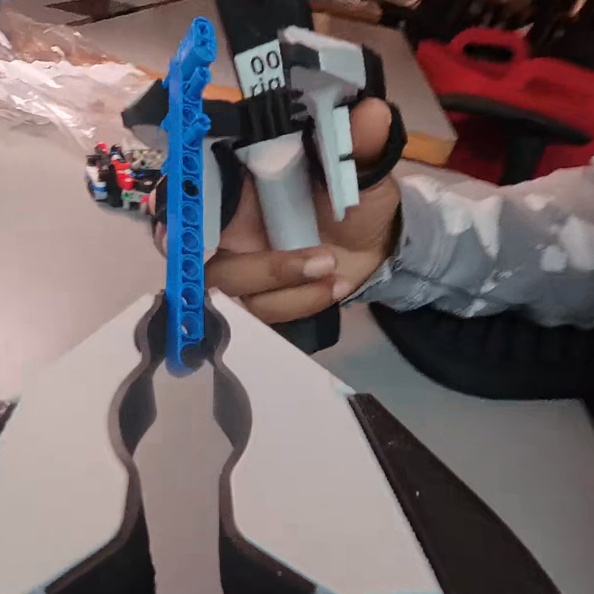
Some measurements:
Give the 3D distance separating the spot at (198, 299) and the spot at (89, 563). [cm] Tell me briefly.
It's about 7.8 cm.
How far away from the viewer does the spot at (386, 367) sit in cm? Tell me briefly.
Close to 34.5 cm.
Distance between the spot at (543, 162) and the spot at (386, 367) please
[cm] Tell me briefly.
The distance is about 86.4 cm.
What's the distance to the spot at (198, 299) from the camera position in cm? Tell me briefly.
The camera is 13.0 cm from the spot at (198, 299).
